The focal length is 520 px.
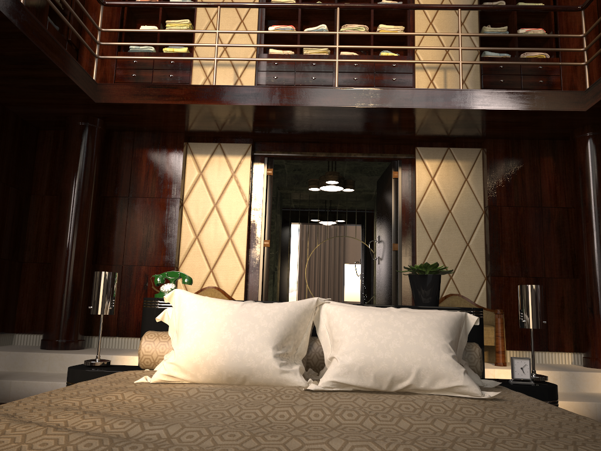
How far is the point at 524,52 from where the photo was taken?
5.24 metres

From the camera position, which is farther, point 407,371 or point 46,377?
point 46,377

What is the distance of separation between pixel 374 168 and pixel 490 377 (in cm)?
296

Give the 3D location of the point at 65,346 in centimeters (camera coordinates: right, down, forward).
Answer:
(-184, 94, 407)

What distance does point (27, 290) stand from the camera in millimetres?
4521

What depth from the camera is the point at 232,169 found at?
4.74 meters

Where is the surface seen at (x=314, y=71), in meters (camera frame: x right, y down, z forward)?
(0.13, -1.46, 4.95)

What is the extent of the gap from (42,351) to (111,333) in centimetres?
63

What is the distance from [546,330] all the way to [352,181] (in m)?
2.39

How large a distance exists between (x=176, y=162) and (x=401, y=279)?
2.28m

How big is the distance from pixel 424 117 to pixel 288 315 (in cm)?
296

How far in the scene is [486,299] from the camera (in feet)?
14.7

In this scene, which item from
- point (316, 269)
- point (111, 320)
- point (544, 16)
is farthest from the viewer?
point (316, 269)

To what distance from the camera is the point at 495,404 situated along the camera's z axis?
1416mm

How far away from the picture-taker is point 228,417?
3.67 ft

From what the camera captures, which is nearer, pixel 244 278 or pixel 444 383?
pixel 444 383

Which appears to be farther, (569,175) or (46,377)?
(569,175)

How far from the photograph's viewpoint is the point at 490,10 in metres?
4.18

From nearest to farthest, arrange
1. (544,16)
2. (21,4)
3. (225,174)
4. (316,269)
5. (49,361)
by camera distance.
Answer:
(21,4)
(49,361)
(225,174)
(544,16)
(316,269)

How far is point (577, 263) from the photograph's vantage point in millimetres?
4411

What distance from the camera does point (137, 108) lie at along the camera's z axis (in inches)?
165

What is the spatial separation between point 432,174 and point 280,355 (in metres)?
3.45

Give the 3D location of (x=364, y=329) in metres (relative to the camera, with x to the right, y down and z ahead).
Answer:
(0.19, 0.32, 1.59)
